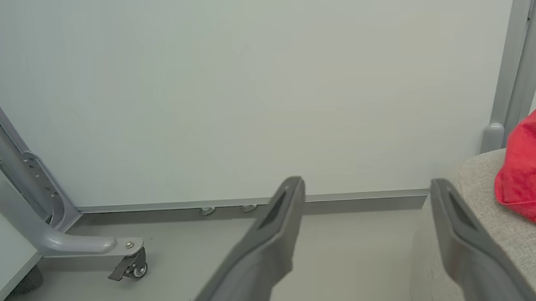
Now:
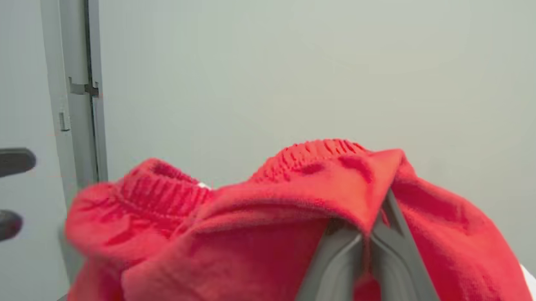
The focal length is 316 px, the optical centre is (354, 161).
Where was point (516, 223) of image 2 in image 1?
[453, 18]
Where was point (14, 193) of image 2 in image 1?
out of view
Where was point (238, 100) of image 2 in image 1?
out of view
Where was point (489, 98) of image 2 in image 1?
out of view
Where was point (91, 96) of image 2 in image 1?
out of view
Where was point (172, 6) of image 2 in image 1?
out of view
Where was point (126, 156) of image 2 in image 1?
[20, 99]
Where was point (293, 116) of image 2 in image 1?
out of view
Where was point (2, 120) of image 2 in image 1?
out of view
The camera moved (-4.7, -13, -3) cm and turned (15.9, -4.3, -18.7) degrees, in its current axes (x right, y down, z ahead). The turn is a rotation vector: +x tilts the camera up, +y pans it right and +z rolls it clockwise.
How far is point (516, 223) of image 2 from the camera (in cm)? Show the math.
Match in image 1: (453, 18)
Lens distortion: small
Without the rotation = (453, 18) rotated by (-15.9, 4.3, 18.7) degrees = (498, 150)
Disparity in y = 150 − 223 = -73 px
Pixels from centre = 150 − 161 = -11 px
Depth = (focal length × move down − pixels from centre × move ahead) ÷ disparity = (316 × (-13) − (-11) × (-3)) ÷ (-73) = (-4108 − 33) ÷ (-73) = -4141 ÷ (-73) = 56.7 cm
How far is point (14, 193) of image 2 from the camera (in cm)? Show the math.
Match in image 1: out of view, so can't triangulate
Depth by eye ≈ 50.1 cm
